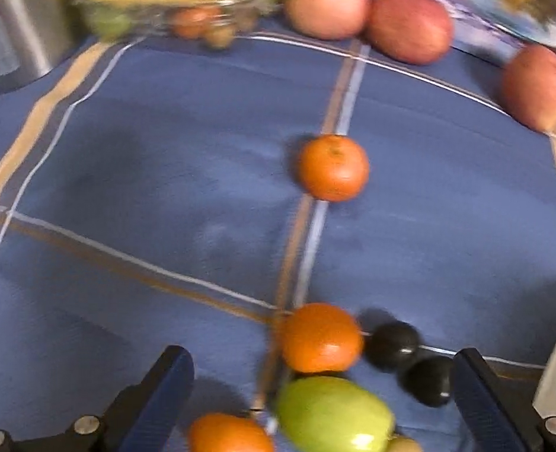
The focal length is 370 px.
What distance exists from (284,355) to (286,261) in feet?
0.18

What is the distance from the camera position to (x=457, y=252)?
20.0 centimetres

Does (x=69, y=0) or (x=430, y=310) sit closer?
(x=430, y=310)

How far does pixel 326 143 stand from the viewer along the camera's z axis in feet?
0.64

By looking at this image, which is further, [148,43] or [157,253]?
[148,43]

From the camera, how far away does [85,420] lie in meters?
0.07

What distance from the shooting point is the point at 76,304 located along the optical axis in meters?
0.17

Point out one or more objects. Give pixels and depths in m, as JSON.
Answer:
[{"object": "green apple", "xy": [334, 422], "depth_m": 0.127}]

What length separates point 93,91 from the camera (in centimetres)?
25.1

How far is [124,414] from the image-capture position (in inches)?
2.84

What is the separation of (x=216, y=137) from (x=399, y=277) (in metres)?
0.14

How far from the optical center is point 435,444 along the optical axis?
0.486 ft

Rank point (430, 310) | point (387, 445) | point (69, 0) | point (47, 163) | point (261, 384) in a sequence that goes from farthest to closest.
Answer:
point (69, 0) > point (47, 163) > point (430, 310) > point (261, 384) > point (387, 445)

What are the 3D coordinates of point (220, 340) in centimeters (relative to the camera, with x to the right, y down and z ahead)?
(-2.9, 5.6, 17.2)

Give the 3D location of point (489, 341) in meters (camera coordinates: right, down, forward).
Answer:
(0.120, 0.065, 0.174)

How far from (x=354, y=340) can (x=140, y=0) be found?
282 mm

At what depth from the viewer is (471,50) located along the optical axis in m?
0.31

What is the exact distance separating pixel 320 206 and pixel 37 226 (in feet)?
0.59
